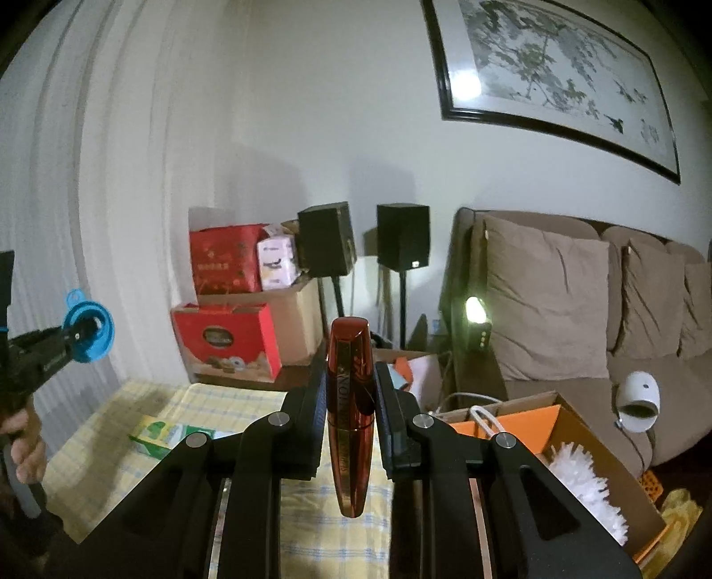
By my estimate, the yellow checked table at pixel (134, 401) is 422 mm from the camera.
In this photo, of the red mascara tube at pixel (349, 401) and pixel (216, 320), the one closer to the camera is the red mascara tube at pixel (349, 401).
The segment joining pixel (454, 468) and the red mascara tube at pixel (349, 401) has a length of 52 mm.
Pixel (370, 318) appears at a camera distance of 1212 mm.
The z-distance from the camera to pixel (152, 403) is 425 mm.
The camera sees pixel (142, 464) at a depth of 277 mm.
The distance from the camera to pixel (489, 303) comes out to 776 mm.
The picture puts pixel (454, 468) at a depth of 55 mm.
